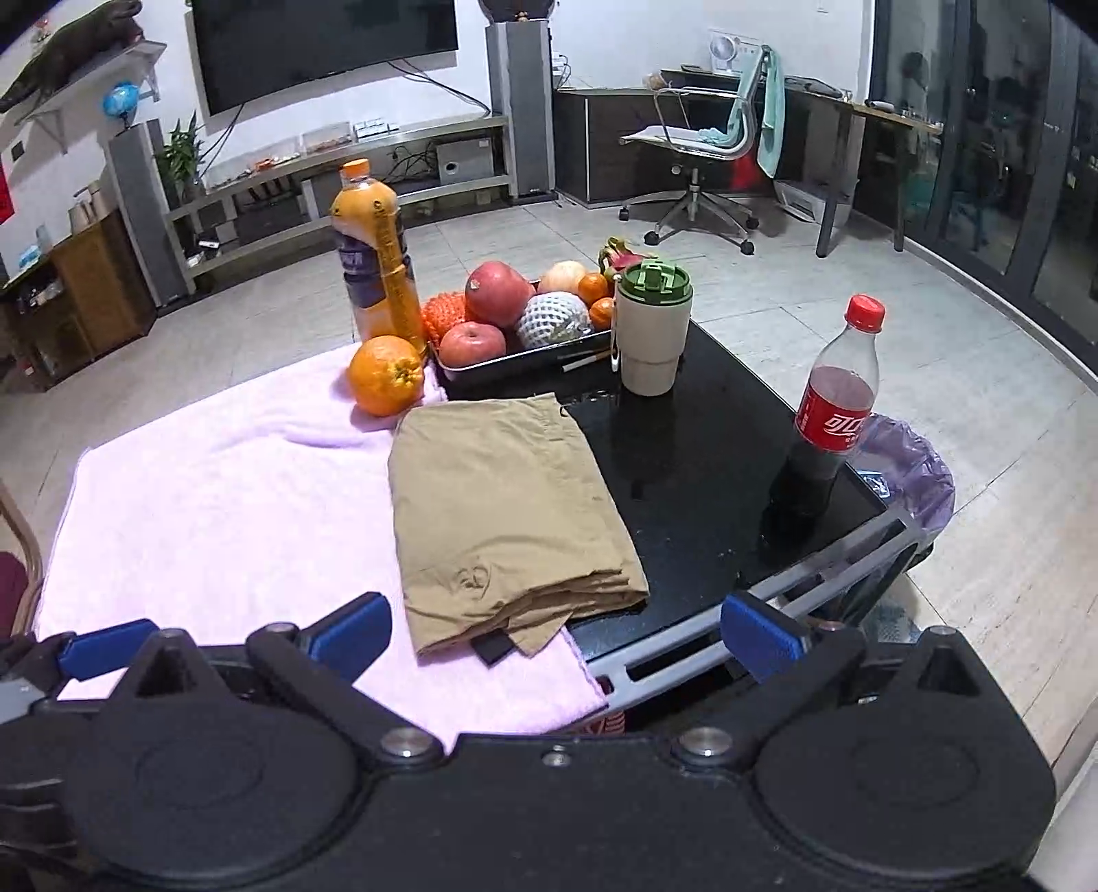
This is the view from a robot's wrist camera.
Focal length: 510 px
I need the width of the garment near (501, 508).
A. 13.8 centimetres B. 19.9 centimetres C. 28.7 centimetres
B
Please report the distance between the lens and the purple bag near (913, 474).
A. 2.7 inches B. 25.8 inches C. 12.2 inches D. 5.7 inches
B
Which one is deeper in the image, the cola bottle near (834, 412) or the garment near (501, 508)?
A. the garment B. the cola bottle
A
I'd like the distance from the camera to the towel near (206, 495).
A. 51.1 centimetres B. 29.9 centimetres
A
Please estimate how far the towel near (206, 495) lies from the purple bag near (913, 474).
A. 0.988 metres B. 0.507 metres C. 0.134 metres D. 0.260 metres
A
